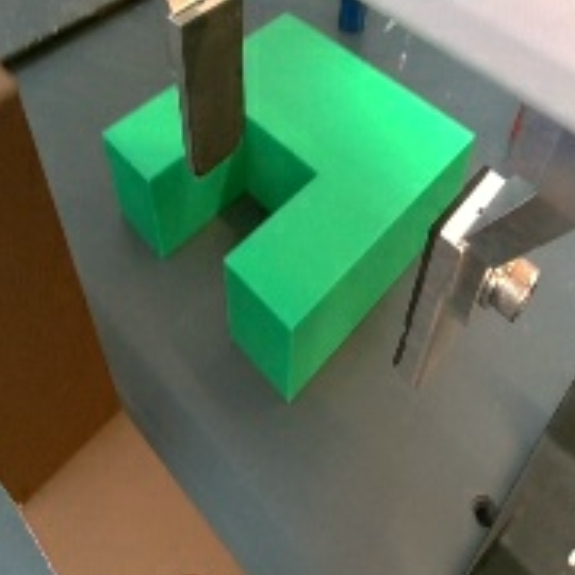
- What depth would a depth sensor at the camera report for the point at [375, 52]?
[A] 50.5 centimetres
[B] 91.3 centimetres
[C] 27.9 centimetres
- C
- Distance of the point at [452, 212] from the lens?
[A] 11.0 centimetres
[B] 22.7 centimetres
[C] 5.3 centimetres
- A
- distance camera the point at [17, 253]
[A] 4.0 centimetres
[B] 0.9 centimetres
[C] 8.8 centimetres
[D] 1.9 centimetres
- C
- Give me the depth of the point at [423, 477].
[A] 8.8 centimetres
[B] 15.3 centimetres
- B
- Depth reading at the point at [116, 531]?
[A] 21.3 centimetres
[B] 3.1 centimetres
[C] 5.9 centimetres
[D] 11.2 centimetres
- D
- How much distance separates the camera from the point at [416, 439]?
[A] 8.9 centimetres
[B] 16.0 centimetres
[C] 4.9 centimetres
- B
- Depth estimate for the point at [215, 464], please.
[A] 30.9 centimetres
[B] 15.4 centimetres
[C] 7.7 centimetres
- B
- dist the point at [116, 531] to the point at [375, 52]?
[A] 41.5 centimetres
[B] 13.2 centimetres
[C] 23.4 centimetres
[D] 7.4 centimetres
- C
